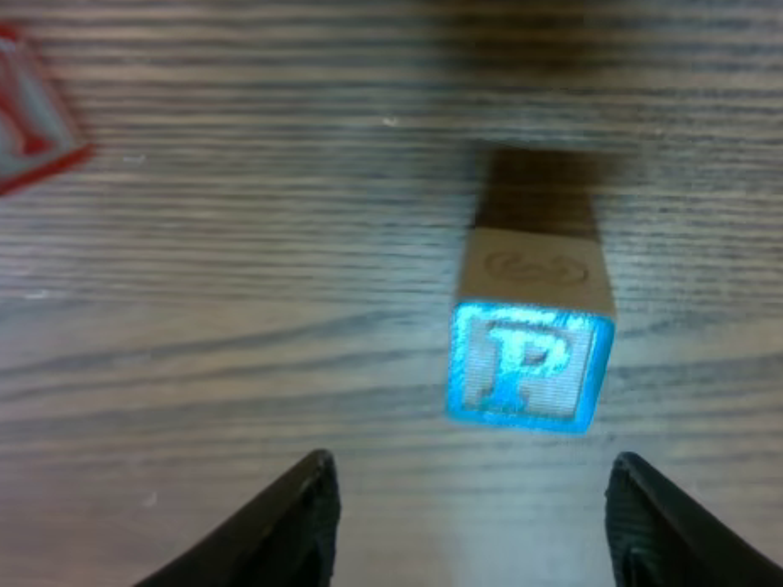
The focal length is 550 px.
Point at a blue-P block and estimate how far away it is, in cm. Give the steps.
Pixel: (530, 352)
Endpoints: (450, 359), (603, 374)
Size in pixels = sqrt((603 - 450)^2 + (374 - 359)^2) = 154 px
Real size ≈ 2.8 cm
Distance from the camera = focal length * real size / size in pixels = 550 * 2.8 / 154 = 10.0 cm
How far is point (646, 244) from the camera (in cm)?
12.0
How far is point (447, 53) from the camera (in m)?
0.10
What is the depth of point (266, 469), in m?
0.17
